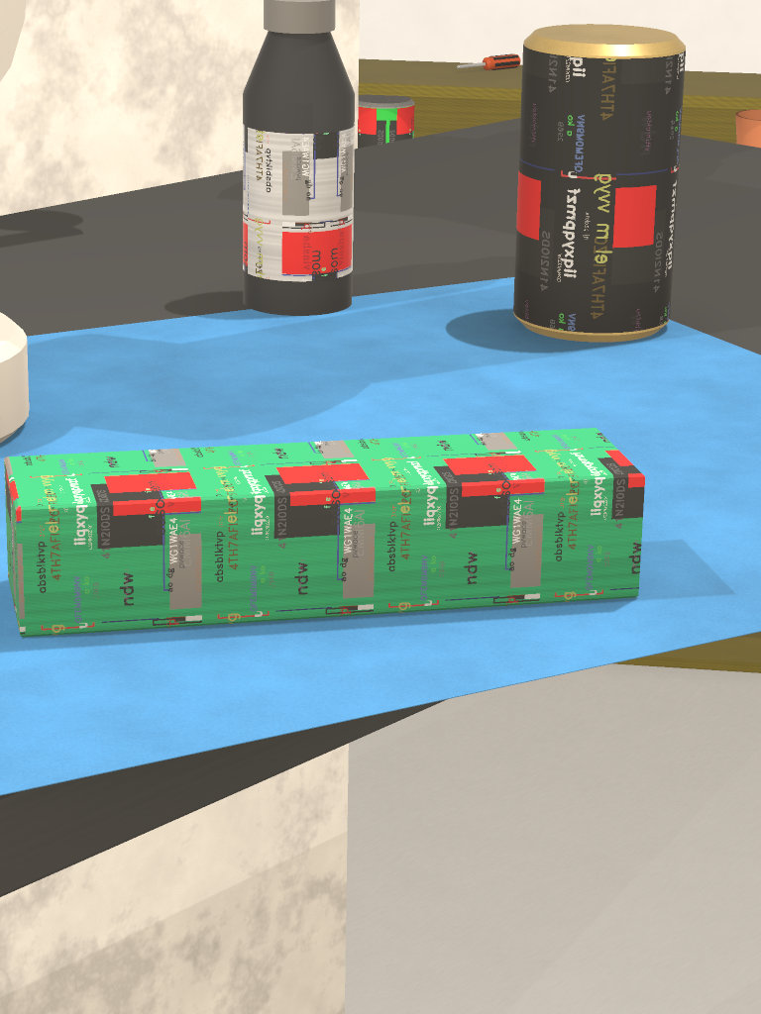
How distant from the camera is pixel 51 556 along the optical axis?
2.217 feet

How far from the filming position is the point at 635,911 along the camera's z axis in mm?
2346

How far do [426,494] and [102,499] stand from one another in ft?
0.305

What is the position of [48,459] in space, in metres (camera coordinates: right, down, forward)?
(-0.098, -0.014, 0.709)

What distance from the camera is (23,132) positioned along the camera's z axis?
4.670 feet

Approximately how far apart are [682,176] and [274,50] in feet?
1.271

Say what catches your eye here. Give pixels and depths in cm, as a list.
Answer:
- bottle (298, 165): 100.5 cm
- box (319, 530): 69.1 cm

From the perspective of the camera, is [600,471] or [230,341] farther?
[230,341]

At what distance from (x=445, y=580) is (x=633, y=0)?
269.5 centimetres

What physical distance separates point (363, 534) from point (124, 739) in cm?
10.9

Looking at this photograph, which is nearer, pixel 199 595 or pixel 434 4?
pixel 199 595

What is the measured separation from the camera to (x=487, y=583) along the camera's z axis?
0.708m

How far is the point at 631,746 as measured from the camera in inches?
106.58

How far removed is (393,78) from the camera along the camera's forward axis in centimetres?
276.9

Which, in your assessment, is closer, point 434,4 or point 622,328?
point 622,328

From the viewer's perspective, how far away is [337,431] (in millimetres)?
872

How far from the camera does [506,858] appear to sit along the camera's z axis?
244.7cm

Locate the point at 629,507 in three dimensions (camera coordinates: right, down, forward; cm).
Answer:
(7.3, 0.0, 71.0)
